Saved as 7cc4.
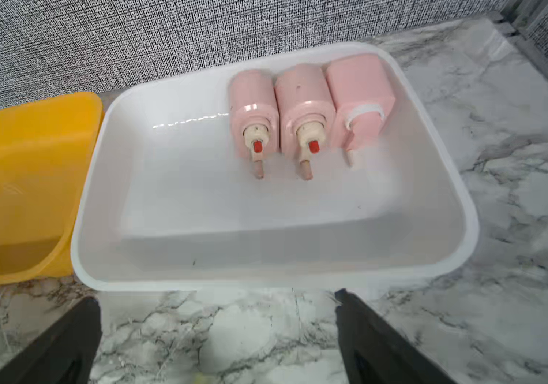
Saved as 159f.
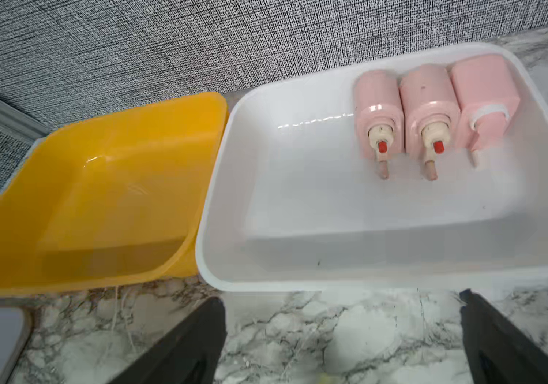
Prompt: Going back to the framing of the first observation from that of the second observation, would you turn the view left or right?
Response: right

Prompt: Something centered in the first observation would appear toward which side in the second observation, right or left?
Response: right

